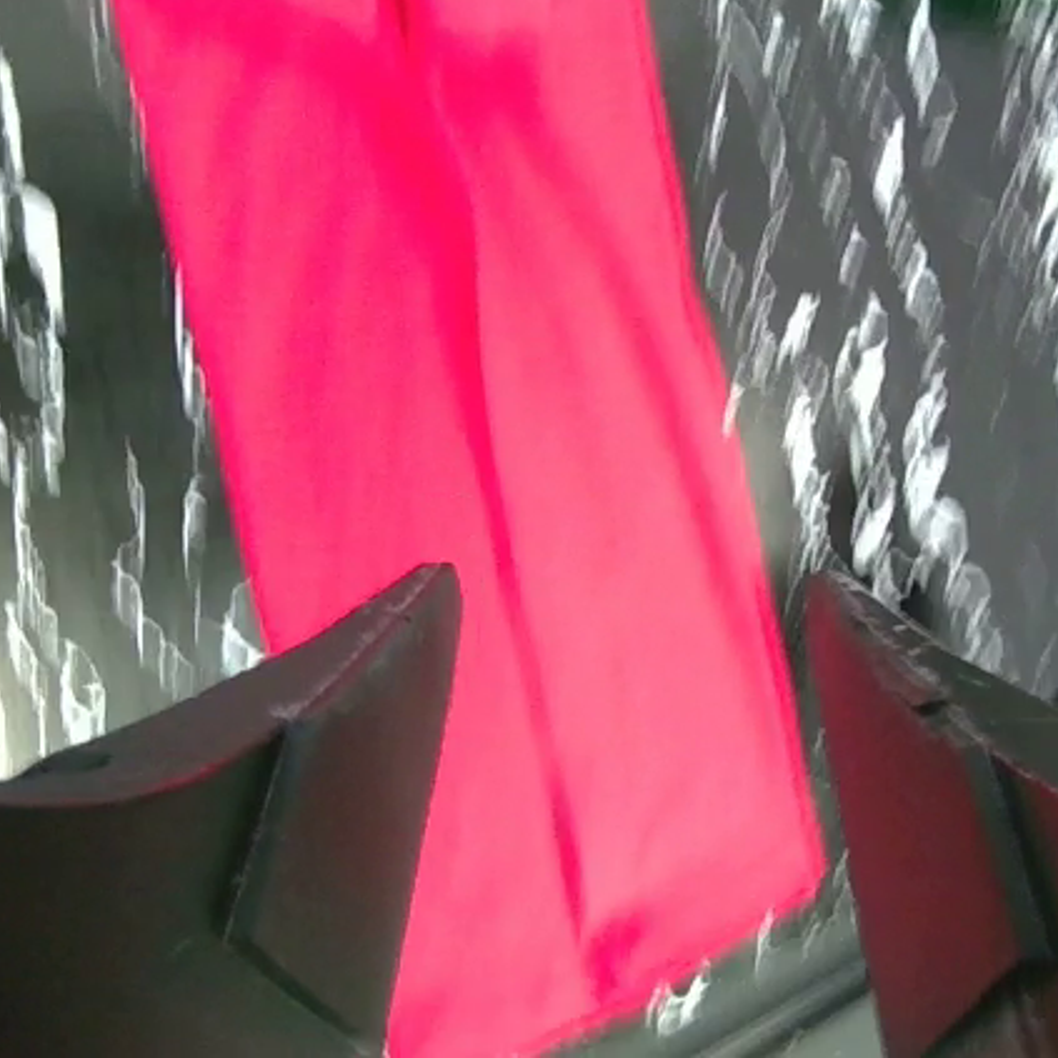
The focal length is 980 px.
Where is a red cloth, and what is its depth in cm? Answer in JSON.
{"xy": [393, 68], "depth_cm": 36.7}
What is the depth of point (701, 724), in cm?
43.6
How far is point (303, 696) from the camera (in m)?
0.09
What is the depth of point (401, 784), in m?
0.12
